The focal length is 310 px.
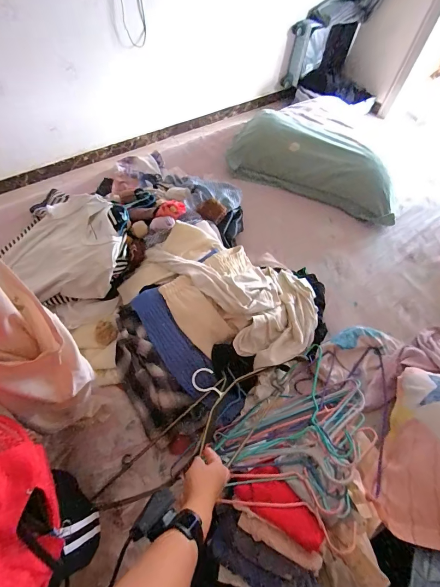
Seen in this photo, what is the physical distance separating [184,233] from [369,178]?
737mm

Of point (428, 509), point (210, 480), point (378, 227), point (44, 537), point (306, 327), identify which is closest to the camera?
point (44, 537)

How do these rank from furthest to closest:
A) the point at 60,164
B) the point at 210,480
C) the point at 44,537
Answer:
the point at 60,164 > the point at 210,480 > the point at 44,537

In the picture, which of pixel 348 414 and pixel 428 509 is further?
pixel 348 414

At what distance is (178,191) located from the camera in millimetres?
1082

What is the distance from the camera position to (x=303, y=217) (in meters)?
1.206

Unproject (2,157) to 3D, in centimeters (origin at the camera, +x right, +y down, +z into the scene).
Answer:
(-122.5, -76.7, 177.2)

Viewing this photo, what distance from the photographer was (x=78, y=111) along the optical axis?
71.13 inches

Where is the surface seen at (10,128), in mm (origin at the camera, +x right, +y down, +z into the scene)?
(-1152, -903, 1727)

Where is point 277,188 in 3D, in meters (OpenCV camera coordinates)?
(0.227, -0.415, 1.242)

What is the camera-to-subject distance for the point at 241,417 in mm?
755

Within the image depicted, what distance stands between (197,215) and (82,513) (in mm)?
801

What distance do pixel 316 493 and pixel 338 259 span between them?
2.309 ft

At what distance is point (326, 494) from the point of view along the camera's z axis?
0.618m

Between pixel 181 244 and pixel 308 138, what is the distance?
692mm

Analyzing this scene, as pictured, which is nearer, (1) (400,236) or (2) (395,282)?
(2) (395,282)

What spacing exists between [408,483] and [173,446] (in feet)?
1.651

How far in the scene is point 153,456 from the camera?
0.747m

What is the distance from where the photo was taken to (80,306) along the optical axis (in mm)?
904

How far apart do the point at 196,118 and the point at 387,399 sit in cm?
222.4

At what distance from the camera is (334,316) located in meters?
0.994

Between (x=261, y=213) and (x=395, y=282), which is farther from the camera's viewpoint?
(x=261, y=213)

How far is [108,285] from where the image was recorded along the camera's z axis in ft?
2.864
